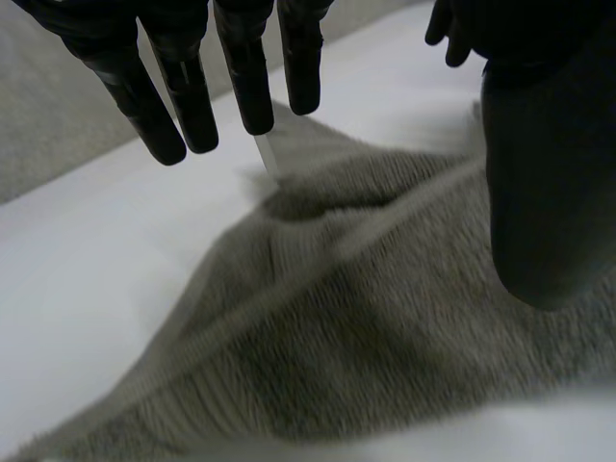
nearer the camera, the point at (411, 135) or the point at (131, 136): the point at (411, 135)
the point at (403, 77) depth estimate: 554 mm
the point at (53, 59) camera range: 521 mm
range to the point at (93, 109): 569 mm
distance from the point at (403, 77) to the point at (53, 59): 496 mm
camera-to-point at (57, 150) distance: 558 mm
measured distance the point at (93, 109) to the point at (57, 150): 82 mm
